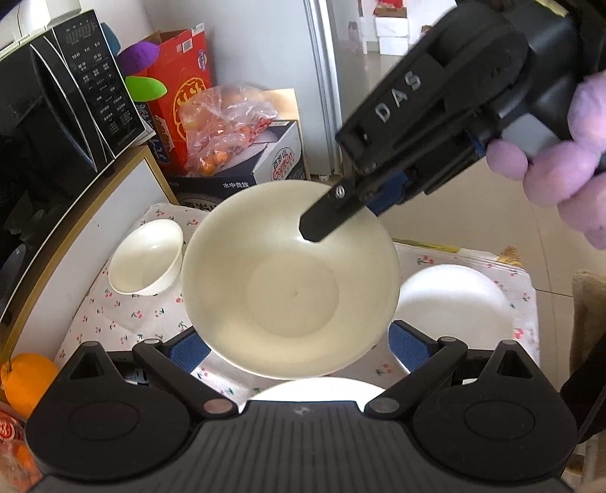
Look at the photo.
* **depth at the point at (503, 225) (metres):** 0.702
* **depth at the point at (420, 421) (metres):** 0.051
* **depth at the point at (306, 147) (metres):** 0.788
* **depth at the point at (376, 32) (metres):** 2.131
* **depth at the point at (95, 259) (metres):** 0.352
* **depth at the point at (235, 107) (metres):** 0.541
* **the point at (420, 421) to the point at (306, 147) dist (metres):** 0.822
